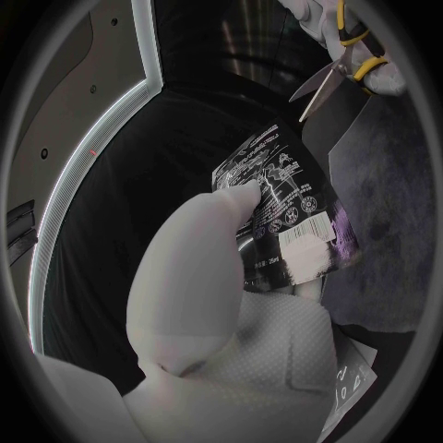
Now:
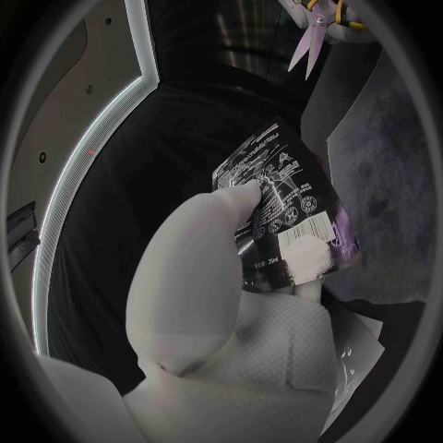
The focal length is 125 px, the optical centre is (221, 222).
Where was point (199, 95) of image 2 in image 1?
[202, 101]
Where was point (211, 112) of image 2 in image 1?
[213, 118]
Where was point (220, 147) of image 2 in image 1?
[220, 154]
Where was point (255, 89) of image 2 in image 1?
[257, 97]
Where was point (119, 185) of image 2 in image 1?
[119, 186]
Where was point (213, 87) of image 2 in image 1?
[216, 93]
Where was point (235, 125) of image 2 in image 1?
[237, 133]
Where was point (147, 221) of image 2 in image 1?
[145, 225]
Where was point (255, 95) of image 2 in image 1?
[257, 104]
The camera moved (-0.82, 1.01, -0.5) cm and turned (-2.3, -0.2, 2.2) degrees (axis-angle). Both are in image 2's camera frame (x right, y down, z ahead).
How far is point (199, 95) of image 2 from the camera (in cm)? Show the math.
In image 1: (202, 101)
Lens distortion: too large to triangulate
Depth by eye ≈ 99.7 cm
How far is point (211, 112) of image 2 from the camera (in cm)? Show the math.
In image 1: (213, 118)
Lens distortion: too large to triangulate
Depth by eye ≈ 91.6 cm
